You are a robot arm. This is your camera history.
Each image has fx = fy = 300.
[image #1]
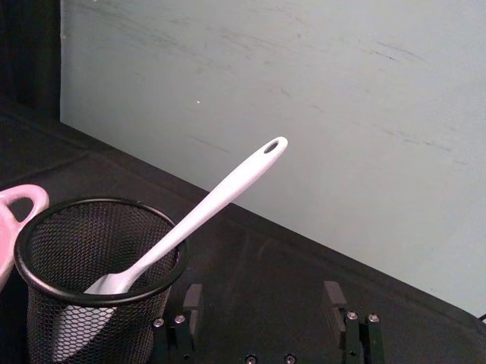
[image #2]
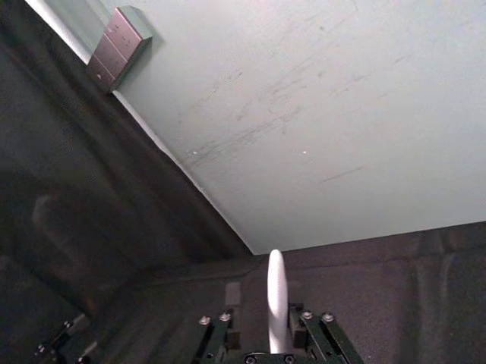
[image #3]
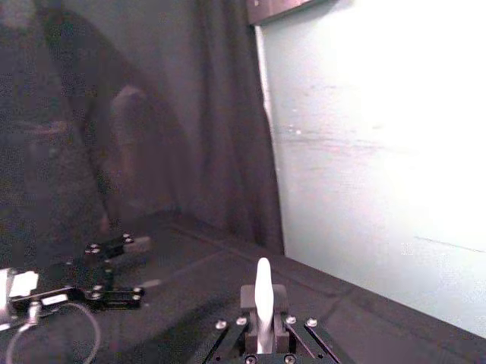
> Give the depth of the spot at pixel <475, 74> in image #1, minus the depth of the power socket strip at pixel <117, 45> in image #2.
-20.5 centimetres.
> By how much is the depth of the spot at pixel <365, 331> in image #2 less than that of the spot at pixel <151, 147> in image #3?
52.6 centimetres.
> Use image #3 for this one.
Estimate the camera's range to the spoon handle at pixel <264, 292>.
~14.3 centimetres.
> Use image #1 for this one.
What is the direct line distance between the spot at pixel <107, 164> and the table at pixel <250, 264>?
~25.0 centimetres.
